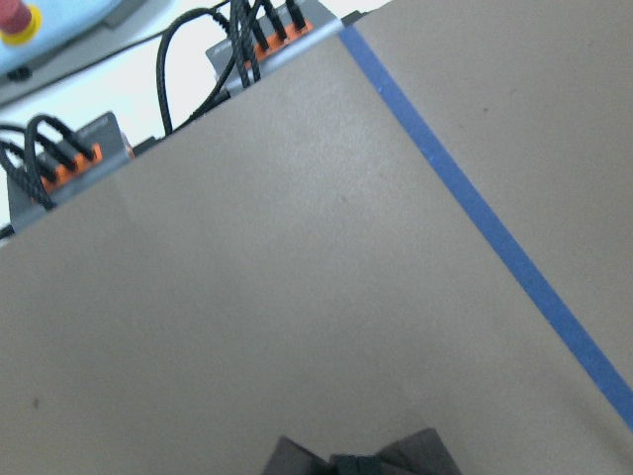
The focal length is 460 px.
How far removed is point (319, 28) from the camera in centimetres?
32.0

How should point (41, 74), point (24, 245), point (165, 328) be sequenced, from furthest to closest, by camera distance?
point (41, 74), point (24, 245), point (165, 328)

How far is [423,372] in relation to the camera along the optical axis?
19.0 centimetres

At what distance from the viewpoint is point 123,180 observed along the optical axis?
23.2cm

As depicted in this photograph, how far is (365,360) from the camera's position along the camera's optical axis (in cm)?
19.4

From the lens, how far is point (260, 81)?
0.779 feet

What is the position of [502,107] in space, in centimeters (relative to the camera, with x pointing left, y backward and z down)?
(-8.8, -21.7, -6.1)

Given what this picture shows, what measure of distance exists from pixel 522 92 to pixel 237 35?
17.3 cm

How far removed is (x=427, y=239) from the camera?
0.204 metres

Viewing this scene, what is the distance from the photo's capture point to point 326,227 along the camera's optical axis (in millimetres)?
212

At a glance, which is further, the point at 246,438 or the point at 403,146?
the point at 403,146

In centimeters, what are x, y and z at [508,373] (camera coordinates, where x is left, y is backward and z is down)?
(-7.8, -18.6, 5.6)

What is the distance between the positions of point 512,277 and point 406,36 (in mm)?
131

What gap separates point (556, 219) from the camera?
0.654 ft

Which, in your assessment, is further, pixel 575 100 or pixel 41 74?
pixel 41 74

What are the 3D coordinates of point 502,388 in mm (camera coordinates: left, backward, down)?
(-75, -184, 61)

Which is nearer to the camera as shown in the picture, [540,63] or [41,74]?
[540,63]

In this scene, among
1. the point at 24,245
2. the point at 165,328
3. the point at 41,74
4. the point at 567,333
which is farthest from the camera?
the point at 41,74

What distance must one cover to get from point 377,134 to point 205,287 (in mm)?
110

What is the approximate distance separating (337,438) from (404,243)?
8.7 cm

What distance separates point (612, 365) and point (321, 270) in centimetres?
12.4

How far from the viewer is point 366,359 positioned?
19.4 cm

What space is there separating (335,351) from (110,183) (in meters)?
0.142
